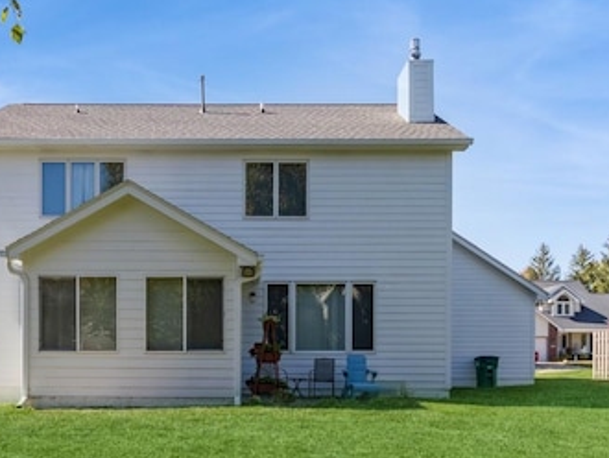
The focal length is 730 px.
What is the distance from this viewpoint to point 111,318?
45.5 feet

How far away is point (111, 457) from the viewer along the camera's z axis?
8.54 metres

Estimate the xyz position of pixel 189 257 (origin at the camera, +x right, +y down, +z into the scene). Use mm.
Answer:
(-2231, 559, 13920)

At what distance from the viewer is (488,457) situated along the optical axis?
892cm

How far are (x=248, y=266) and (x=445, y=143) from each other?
5070 mm

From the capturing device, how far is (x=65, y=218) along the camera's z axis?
13304 millimetres

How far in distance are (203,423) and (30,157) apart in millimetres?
7660

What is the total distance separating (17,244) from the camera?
13165mm

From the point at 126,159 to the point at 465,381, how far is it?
1088cm

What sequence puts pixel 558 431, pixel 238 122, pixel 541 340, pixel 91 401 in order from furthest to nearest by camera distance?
pixel 541 340, pixel 238 122, pixel 91 401, pixel 558 431

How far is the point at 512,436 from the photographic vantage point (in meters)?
10.4

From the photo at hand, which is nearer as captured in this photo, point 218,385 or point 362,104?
point 218,385

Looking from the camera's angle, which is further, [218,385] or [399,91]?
[399,91]

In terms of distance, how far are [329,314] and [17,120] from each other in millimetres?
8463

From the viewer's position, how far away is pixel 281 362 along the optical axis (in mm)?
15370

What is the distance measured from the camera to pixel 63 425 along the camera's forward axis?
1090 centimetres

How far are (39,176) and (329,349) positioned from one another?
7.28 meters

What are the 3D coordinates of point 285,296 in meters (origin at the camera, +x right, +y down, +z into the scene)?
(-0.43, 1.46, 15.68)

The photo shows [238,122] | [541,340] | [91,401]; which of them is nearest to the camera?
[91,401]

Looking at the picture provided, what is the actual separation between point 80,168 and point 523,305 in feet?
41.0

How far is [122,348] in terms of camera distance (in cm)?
1372

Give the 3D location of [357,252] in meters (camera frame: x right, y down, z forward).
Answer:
(1.11, 0.52, 15.85)

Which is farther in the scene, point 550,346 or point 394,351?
point 550,346
